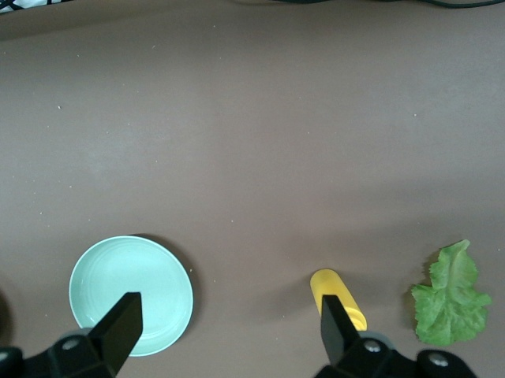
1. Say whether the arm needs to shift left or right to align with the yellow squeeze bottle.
Right
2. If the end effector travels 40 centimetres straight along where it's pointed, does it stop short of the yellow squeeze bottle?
Nope
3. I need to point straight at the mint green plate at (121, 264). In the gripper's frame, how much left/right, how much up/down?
Left: 19.9 centimetres and down: 9.7 centimetres
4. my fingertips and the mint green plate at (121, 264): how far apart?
38.8 centimetres
